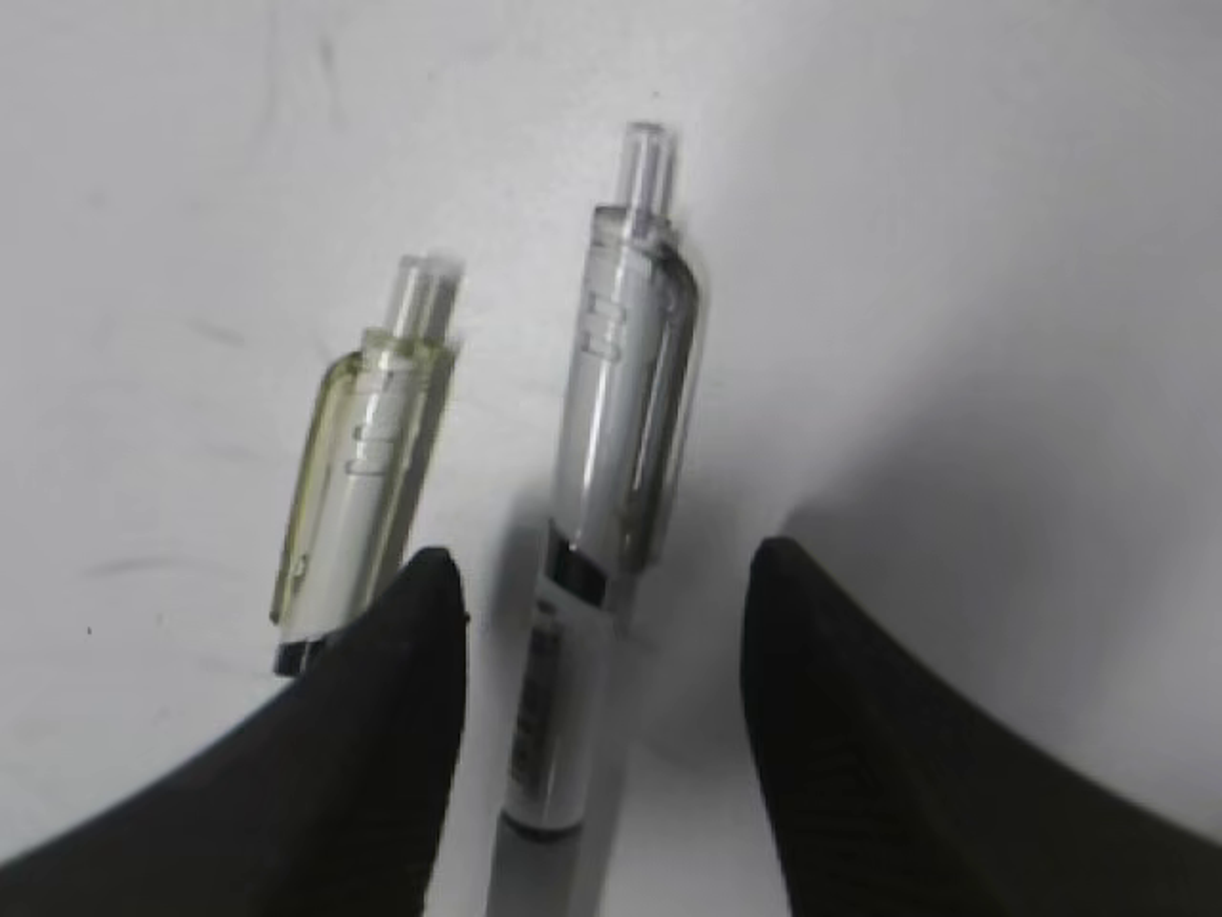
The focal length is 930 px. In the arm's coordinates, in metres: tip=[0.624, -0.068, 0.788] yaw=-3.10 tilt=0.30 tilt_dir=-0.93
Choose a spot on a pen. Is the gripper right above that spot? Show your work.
Pen: at (625, 400)
Where the gripper would land: (606, 620)
Gap right in the image: about 0.002 m
Gap up in the image: about 0.029 m
Image right, in the arm's axes = (cos(yaw), sin(yaw)) = (cos(-3.10), sin(-3.10)) = (-0.999, -0.042)
Image up, in the arm's axes = (-sin(yaw), cos(yaw)) = (0.042, -0.999)
Move = gap right * image right + gap up * image up = 0.002 * (-0.999, -0.042) + 0.029 * (0.042, -0.999) = (-0.001, -0.029) m
New position = tip + move = (0.624, -0.068) + (-0.001, -0.029) = (0.623, -0.097) m
Length of the move = sqrt((-0.001)^2 + (-0.029)^2) = 0.029 m
Lined up (within 0.02 m)? 0.029 >= 0.02, so no
